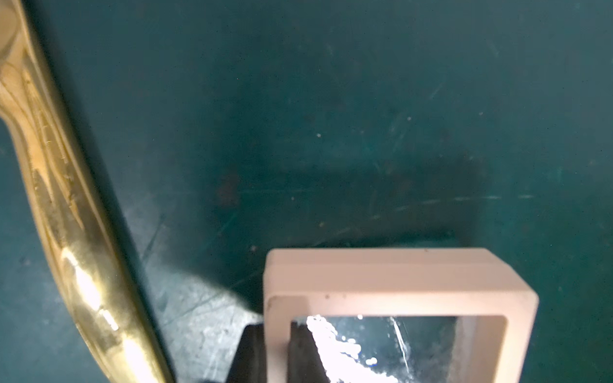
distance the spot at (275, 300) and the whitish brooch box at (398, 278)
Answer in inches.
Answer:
1.2 in
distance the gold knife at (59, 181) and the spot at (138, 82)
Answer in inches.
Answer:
1.2 in
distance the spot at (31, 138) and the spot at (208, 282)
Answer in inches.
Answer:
2.3 in
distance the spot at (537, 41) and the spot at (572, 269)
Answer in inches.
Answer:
3.0 in
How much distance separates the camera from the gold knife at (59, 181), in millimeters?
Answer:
77 mm
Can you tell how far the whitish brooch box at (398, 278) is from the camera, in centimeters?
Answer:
8.6 cm
